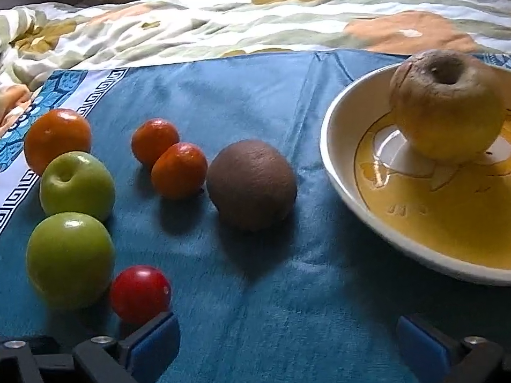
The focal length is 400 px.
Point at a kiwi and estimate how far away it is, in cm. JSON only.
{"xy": [251, 185], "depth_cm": 21.7}
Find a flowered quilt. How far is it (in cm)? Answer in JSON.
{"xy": [4, 60], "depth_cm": 90.7}
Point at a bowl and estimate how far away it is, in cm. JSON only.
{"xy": [493, 219], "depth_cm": 21.1}
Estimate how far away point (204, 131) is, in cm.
31.4
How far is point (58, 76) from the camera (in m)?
0.444
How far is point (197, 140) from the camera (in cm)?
30.8
